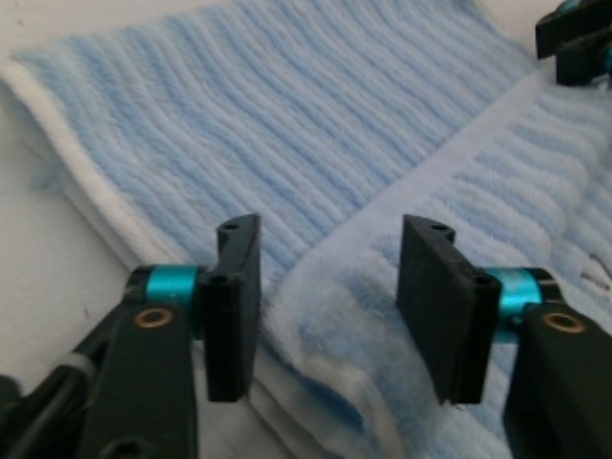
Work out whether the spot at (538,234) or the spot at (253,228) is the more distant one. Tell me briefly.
The spot at (538,234) is farther.
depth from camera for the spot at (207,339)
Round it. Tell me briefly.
Estimated at 7 cm.
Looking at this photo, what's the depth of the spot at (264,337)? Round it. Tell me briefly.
It's 10 cm away.
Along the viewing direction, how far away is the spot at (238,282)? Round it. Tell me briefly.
Close to 7 cm.
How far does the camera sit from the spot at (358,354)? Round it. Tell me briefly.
It's 10 cm away.
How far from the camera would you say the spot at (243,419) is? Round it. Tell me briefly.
About 10 cm.
